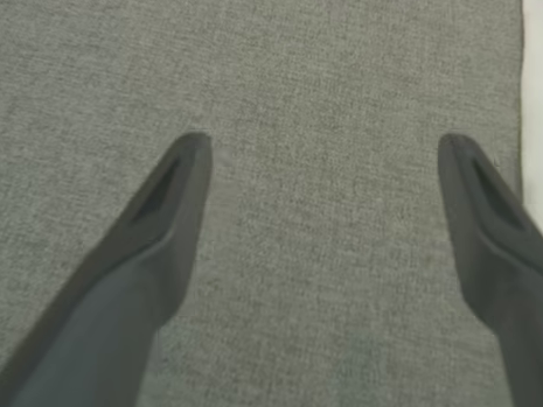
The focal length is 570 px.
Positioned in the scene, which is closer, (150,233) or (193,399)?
(150,233)

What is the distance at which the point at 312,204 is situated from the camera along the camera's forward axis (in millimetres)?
161

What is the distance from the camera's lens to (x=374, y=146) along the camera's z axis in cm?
17.1

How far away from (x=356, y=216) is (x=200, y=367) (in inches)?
2.22

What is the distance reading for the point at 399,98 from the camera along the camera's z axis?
0.181 metres

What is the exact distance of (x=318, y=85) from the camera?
0.591ft

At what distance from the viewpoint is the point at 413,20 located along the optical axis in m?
0.200

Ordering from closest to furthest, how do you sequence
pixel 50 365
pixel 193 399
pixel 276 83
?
pixel 50 365 → pixel 193 399 → pixel 276 83

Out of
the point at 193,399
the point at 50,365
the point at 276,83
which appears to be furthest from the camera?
the point at 276,83

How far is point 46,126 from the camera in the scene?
0.164 meters

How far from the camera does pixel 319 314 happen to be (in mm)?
149

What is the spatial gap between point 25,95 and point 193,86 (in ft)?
0.160

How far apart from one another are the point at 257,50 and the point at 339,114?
0.118 ft

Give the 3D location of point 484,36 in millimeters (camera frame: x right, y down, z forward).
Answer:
(78, -61, 199)

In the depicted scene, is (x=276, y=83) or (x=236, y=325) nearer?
(x=236, y=325)

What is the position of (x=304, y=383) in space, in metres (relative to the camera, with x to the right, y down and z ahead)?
(0.008, 0.043, 0.143)

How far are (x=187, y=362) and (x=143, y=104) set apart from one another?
75 mm

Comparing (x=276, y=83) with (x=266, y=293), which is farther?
(x=276, y=83)

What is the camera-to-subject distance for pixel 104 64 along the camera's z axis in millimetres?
176

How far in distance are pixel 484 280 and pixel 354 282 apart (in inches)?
2.87

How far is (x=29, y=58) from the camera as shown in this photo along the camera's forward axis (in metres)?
0.174

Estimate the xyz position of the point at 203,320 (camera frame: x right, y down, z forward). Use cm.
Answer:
(-1.6, 2.8, 14.7)
